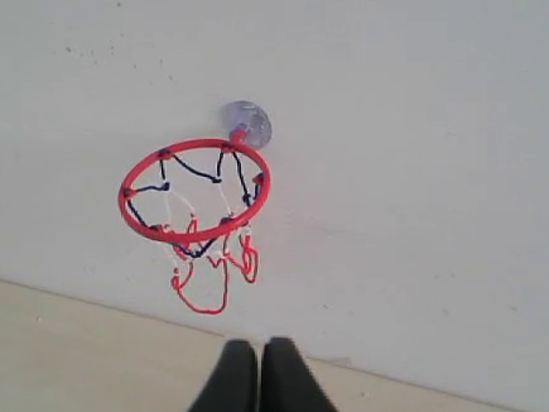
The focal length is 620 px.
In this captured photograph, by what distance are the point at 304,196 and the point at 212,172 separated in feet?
0.25

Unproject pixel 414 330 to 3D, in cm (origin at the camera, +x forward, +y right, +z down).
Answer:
(51.0, 11.4, 10.2)

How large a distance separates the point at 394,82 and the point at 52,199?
14.01 inches

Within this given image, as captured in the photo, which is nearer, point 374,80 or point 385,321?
point 374,80

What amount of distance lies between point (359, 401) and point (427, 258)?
15.2cm

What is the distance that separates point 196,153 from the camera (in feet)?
1.61

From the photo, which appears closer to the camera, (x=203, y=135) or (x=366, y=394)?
(x=203, y=135)

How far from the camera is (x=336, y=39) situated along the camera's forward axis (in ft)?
1.33

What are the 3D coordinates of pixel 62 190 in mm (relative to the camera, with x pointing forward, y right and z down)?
(584, -200, -15)

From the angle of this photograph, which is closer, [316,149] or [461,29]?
[461,29]

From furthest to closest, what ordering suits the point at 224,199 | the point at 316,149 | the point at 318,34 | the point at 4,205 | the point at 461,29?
the point at 4,205 > the point at 224,199 > the point at 316,149 > the point at 318,34 > the point at 461,29

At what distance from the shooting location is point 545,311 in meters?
0.45

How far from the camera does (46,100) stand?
53.1cm

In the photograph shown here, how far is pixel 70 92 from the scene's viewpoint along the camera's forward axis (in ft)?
1.69

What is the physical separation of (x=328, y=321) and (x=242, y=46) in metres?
0.25

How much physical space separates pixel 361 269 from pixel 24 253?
1.230ft

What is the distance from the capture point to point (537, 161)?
0.40 m

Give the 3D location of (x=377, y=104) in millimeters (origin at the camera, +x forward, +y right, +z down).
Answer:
(417, 69, -68)

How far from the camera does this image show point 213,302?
0.59m

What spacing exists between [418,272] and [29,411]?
365mm

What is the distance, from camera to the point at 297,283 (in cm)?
53.2

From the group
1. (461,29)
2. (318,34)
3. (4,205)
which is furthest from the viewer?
(4,205)

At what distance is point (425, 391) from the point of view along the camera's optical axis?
54.1 cm
